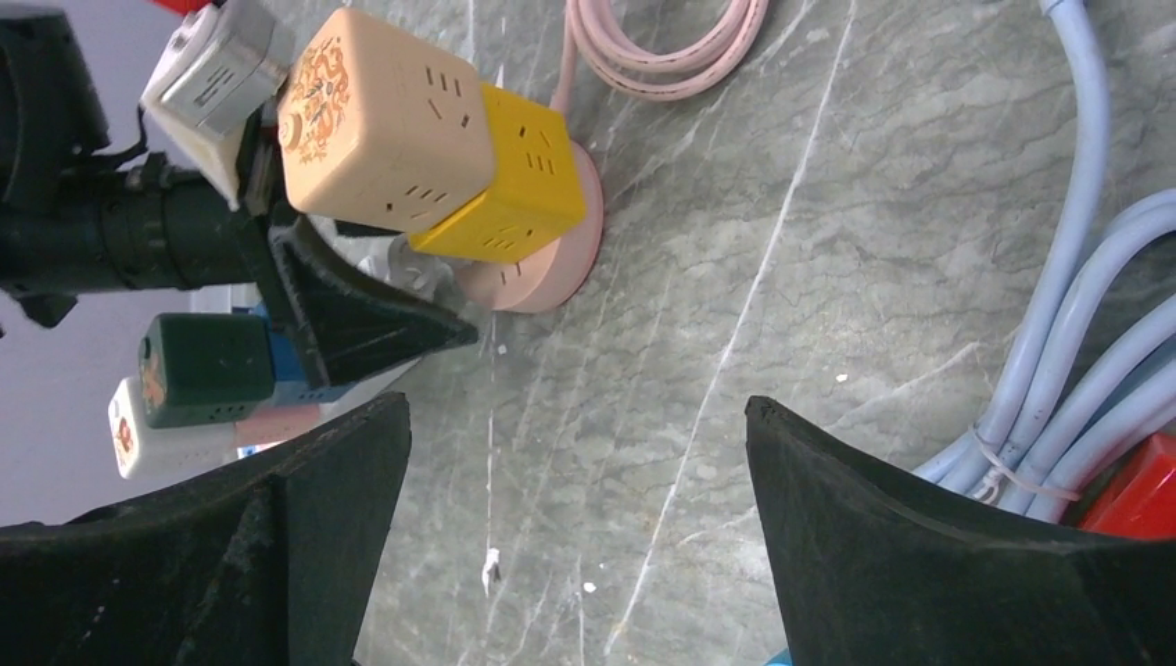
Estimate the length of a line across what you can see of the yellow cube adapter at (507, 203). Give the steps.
True size ≈ 7.4 cm
Edge pixels: (481, 259), (552, 110)
Size in pixels = √((552 - 481)² + (259 - 110)²) = 165 px
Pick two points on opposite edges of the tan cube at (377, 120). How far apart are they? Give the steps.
True size ≈ 7.6 cm
Edge pixels: (281, 101), (492, 143)
Size in pixels = √((492 - 281)² + (143 - 101)²) = 215 px
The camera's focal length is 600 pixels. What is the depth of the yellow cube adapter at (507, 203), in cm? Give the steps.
Depth = focal length · true size / size in pixels = 600 · 7.4 / 165 = 26.9 cm
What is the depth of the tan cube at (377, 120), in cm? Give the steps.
Depth = focal length · true size / size in pixels = 600 · 7.6 / 215 = 21.2 cm
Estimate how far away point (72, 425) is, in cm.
62.7
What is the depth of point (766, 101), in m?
0.254
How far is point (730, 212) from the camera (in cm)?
26.4
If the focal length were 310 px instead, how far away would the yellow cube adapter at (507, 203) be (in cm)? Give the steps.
Depth = focal length · true size / size in pixels = 310 · 7.4 / 165 = 13.9 cm
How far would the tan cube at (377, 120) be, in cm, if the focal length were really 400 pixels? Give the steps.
Depth = focal length · true size / size in pixels = 400 · 7.6 / 215 = 14.1 cm
